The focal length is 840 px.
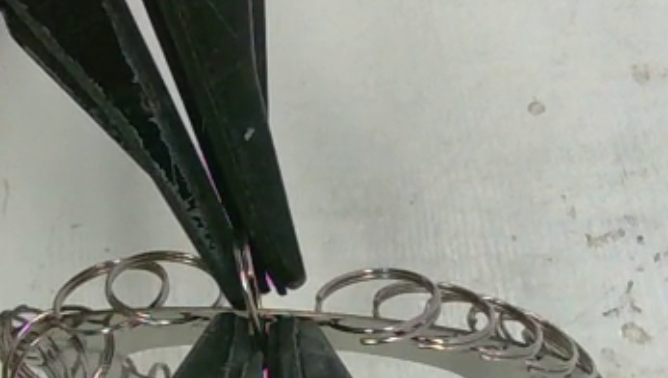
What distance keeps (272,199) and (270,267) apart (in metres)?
0.013

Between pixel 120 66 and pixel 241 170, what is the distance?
24 millimetres

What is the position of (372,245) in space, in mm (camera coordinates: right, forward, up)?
(15, 337, -23)

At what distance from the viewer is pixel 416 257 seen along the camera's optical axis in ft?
1.095

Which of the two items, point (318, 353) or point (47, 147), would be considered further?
point (47, 147)

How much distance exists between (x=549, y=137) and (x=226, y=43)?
252mm

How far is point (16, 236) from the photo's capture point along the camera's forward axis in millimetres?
347

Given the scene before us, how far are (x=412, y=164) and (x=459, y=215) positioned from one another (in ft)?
0.094

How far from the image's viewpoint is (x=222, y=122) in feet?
0.414

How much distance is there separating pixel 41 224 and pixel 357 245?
134 mm

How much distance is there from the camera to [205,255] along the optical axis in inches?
5.39

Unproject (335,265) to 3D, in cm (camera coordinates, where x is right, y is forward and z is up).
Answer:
(0.0, 33.4, -3.1)

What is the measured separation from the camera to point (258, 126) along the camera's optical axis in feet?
0.422

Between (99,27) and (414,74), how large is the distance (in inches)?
10.27

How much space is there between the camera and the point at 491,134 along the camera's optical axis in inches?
13.92

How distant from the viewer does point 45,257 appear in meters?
0.343

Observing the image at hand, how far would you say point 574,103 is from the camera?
1.172 feet

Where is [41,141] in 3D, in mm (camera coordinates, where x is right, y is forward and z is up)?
(-130, 365, 21)

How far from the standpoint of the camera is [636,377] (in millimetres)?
311
